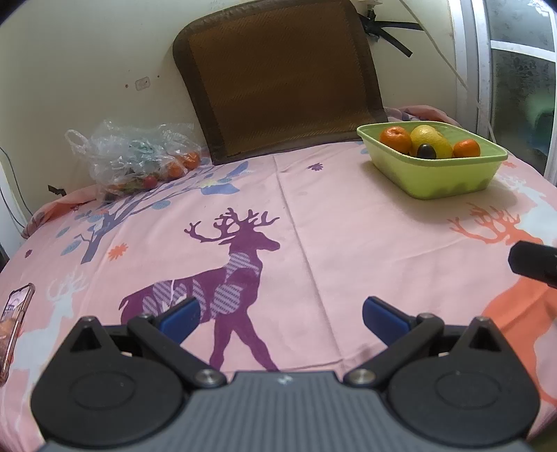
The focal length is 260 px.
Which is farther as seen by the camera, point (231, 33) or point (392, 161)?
point (231, 33)

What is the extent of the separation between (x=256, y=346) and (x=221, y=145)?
445 millimetres

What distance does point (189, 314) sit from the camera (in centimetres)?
11.8

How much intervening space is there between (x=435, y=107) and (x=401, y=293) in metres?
0.573

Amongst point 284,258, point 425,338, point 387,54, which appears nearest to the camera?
point 425,338

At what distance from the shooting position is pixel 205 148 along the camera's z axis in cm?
50.0

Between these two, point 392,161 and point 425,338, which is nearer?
point 425,338

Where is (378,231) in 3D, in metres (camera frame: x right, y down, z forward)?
(0.083, -0.007, 0.221)

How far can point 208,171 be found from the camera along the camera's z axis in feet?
1.445

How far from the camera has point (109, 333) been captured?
7.7 centimetres

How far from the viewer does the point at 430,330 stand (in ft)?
0.250

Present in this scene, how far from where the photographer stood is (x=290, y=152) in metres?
0.423

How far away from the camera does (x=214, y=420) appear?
0.043 m

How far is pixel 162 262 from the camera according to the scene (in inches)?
9.33

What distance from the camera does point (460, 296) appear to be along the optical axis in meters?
0.153

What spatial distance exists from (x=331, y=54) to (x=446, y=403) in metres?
0.540

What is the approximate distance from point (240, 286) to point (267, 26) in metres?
0.465

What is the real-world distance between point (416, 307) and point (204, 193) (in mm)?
303

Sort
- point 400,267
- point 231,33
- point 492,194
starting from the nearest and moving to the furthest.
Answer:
1. point 400,267
2. point 492,194
3. point 231,33

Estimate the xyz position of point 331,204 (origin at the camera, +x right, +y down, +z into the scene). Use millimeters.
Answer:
(49, -37, 270)

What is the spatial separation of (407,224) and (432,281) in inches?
2.75

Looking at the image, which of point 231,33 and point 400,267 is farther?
point 231,33

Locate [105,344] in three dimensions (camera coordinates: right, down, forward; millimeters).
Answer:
(-58, 34, 64)
